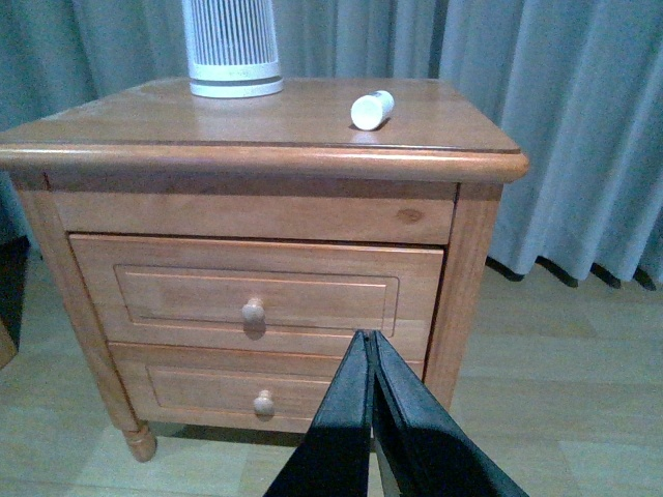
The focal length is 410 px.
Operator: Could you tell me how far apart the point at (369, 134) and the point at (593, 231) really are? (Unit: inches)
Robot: Straight line: 31.4 inches.
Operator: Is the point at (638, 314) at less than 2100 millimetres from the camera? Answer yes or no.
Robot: yes
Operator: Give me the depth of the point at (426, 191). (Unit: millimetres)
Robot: Approximately 361 millimetres.
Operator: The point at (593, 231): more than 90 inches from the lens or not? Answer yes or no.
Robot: no
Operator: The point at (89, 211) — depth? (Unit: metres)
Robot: That's 0.400 metres.
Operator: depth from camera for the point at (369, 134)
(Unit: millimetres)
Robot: Estimated at 374 millimetres.
